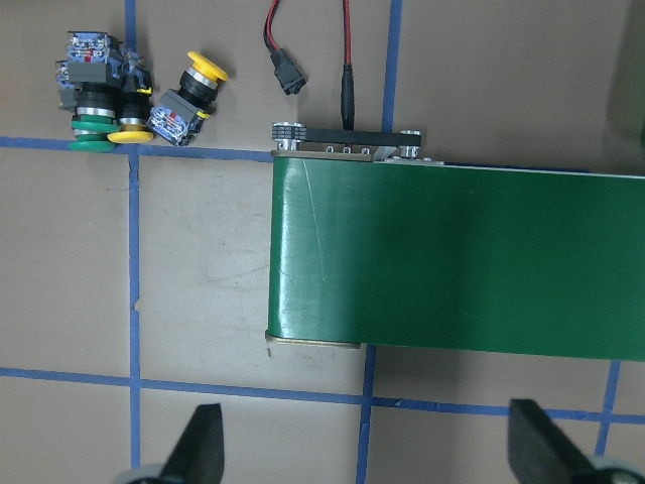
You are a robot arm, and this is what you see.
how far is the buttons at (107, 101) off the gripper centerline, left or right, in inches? Left: 7.8 in.
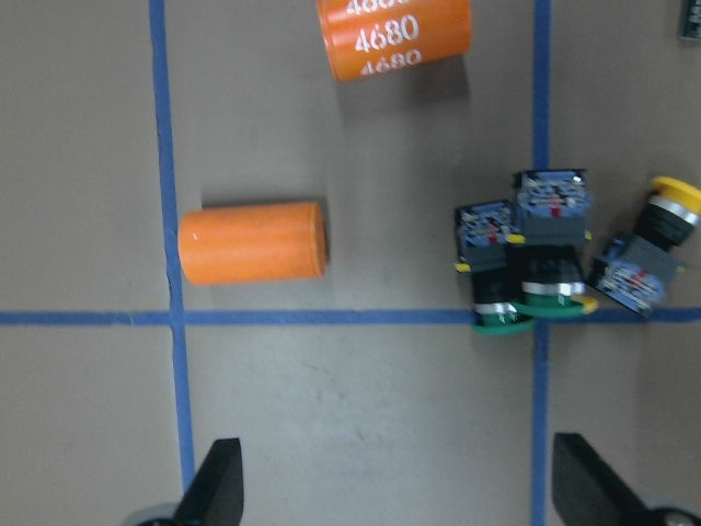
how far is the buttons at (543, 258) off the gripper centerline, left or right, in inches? Right: 3.5 in.
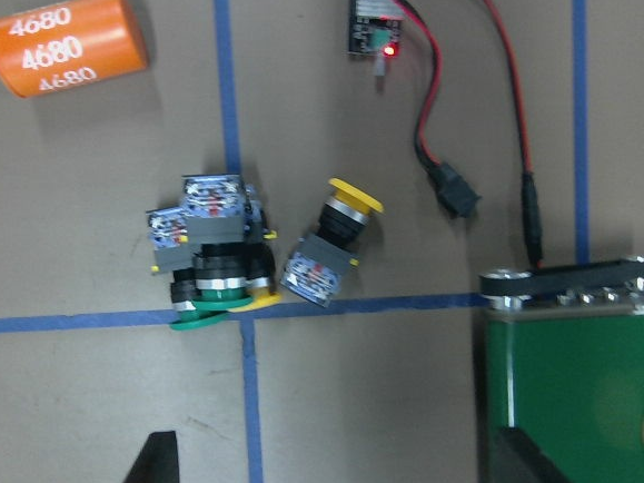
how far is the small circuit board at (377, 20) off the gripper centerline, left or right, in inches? Right: 1.7 in.
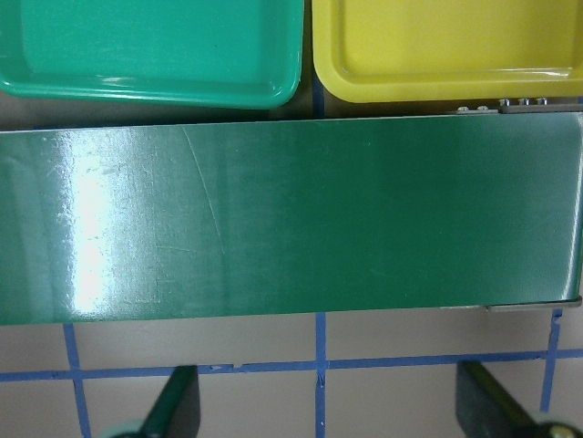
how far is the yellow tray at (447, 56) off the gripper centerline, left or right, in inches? Right: 4.7 in.
